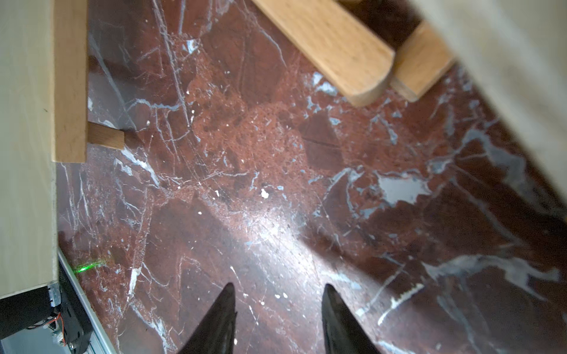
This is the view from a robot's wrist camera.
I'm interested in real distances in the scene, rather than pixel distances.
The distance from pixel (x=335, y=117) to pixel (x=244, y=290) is 12.9 cm.
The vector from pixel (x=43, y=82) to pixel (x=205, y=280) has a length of 18.5 cm.
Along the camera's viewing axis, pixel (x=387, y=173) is 10.1 cm out.
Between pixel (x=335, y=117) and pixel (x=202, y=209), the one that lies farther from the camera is pixel (x=202, y=209).
